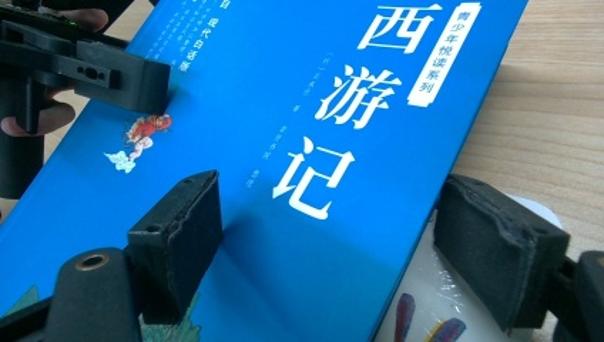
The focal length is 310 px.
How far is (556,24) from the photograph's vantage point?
13.7 centimetres

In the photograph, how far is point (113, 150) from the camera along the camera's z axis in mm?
141

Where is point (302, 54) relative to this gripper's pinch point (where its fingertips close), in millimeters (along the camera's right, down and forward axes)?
(-8, -50, 3)

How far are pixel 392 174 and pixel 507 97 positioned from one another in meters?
0.090

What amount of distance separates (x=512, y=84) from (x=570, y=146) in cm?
3.6

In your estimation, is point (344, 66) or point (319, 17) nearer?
point (344, 66)

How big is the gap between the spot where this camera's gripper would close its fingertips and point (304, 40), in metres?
0.058

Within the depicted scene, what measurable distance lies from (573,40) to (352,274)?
5.59 inches

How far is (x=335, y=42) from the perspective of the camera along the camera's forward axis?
110mm

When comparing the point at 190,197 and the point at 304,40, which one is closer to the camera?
the point at 190,197

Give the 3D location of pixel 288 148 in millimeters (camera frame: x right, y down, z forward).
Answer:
(-4, -7, 95)

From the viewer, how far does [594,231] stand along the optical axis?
0.317 ft

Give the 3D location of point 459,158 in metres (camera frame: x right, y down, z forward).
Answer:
(0.065, -0.005, 0.127)

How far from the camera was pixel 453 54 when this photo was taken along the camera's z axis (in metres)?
0.086

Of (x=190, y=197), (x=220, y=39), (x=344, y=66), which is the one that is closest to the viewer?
(x=190, y=197)

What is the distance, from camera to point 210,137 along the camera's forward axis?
11.4 cm

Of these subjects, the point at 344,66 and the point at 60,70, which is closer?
the point at 344,66

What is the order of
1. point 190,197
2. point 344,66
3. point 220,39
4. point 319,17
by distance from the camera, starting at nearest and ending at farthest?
point 190,197 < point 344,66 < point 319,17 < point 220,39

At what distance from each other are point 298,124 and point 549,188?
3.57 inches

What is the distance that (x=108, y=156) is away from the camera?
141 millimetres

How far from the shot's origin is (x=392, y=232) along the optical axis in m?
0.072

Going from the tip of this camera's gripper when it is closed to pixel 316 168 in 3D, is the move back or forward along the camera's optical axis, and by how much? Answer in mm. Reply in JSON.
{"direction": "back", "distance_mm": 25}

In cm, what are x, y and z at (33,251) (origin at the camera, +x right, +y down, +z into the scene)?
(-11.5, 3.5, 13.2)

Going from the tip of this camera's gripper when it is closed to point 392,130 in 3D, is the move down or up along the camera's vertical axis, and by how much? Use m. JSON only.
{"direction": "up", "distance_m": 0.017}

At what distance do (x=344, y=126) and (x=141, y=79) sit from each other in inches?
3.53

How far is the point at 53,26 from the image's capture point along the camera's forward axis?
6.71 inches

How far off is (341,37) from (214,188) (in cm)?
7.0
